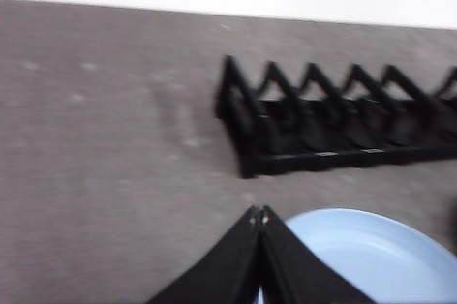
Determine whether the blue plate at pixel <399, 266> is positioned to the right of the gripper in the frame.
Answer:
Yes.
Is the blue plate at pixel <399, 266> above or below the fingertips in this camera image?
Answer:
Below.
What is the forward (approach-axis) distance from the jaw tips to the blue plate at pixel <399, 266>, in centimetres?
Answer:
20.2 centimetres.
